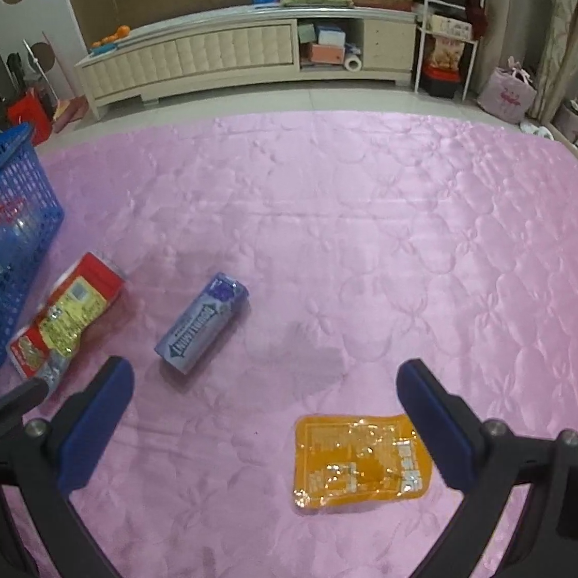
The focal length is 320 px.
<question>Which direction, left or right from the camera's perspective, does the orange packet near (359, 461) travel if someone pushes it directly toward the blue gum pack?</question>
<answer>Left</answer>
<question>Using screen coordinates where y increases downward, is the dy needed to move a cursor from the orange packet near (359, 461) to the blue gum pack positive or negative?</question>
<answer>Negative</answer>
<question>Keeping the orange packet near (359, 461) visible while masking the blue gum pack, from which side of the image should a card slide in: right or left?</question>
<answer>Left</answer>
